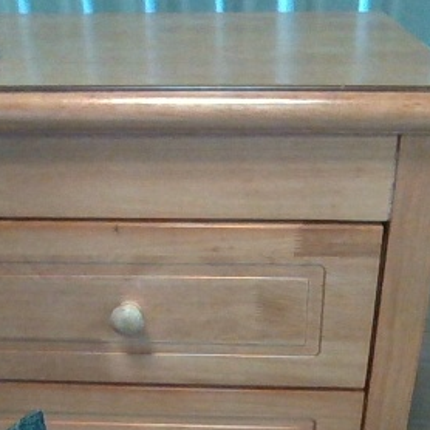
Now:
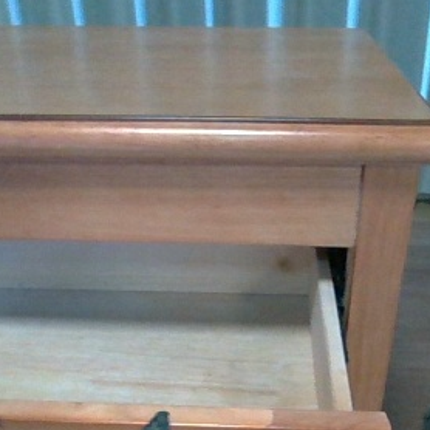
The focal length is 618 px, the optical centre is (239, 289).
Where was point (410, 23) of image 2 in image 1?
[422, 15]
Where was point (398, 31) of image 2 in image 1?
[410, 23]
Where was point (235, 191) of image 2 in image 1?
[268, 163]
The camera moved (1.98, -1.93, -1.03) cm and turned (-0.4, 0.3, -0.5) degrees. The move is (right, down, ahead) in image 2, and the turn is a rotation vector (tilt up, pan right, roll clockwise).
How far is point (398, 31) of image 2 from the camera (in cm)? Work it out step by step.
Match in image 1: (410, 23)
Lens distortion: small
Corrected for the turn = (410, 23) rotated by (0.4, -0.3, 0.5) degrees = (409, 20)
Disparity in x = 409 - 398 = 11 px
Pixels from centre = 409 - 239 = 170 px
Depth = (focal length × move right - pixels from centre × move ahead) / disparity = (618 × 1.98 - 170 × (-1.03)) / 11 = (1223.64 - (-175.1)) / 11 = 1398.74 / 11 = 127.2 cm
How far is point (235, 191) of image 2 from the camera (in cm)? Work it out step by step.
Match in image 1: (268, 163)
Lens distortion: small
Corrected for the turn = (268, 163) rotated by (0.4, -0.3, 0.5) degrees = (266, 159)
Disparity in y = 159 - 191 = -32 px
Pixels from centre = 159 - 289 = -130 px
Depth = (focal length × move down - pixels from centre × move ahead) / disparity = (618 × (-1.93) - (-130) × (-1.03)) / (-32) = (-1192.74 - 133.9) / (-32) = -1326.64 / (-32) = 41.5 cm
